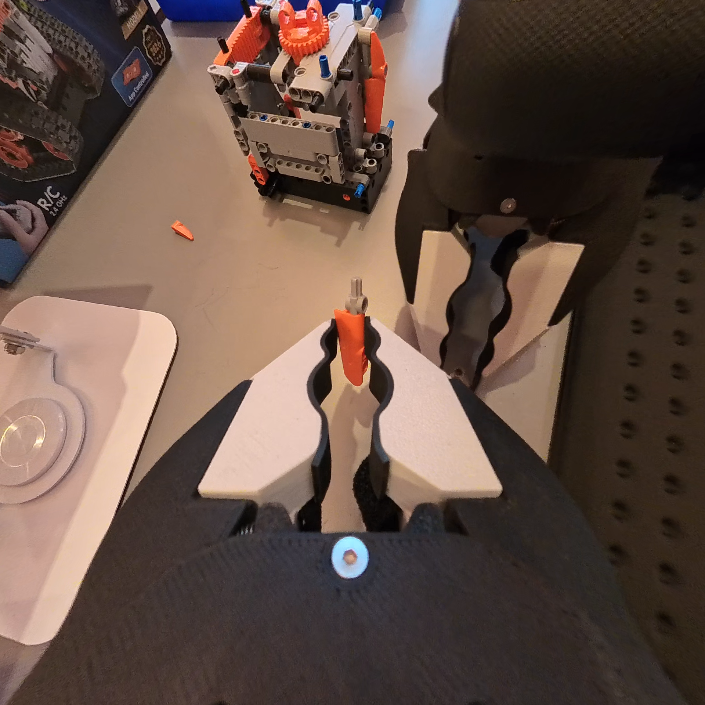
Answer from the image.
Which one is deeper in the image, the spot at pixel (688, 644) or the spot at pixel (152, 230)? Farther: the spot at pixel (152, 230)
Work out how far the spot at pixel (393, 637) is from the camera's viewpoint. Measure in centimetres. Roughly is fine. Maybe 4 cm.
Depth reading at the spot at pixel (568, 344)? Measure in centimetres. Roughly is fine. The depth is 20 cm.
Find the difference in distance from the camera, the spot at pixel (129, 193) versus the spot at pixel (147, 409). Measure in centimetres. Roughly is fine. Around 7 cm, I think.
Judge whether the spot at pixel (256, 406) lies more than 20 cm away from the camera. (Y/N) N
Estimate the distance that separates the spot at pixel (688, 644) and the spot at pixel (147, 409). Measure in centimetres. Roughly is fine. About 33 cm.
